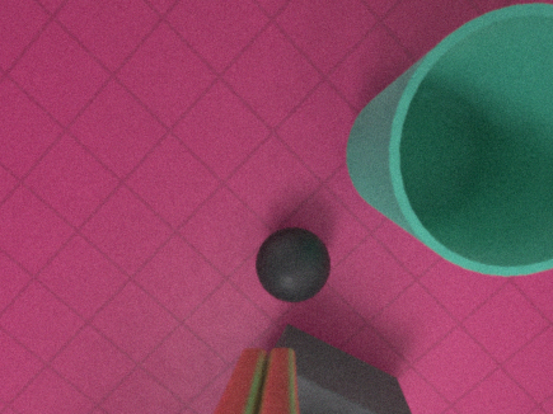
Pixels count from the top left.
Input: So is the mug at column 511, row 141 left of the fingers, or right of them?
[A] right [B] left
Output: A
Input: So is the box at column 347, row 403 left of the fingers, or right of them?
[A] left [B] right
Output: B
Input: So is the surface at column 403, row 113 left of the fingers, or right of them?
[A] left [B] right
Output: B
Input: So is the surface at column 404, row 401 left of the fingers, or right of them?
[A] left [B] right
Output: B
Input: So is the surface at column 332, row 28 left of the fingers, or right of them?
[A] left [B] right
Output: B
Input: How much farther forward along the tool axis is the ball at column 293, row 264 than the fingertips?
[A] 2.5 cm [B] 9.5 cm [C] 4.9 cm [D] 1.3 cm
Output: B
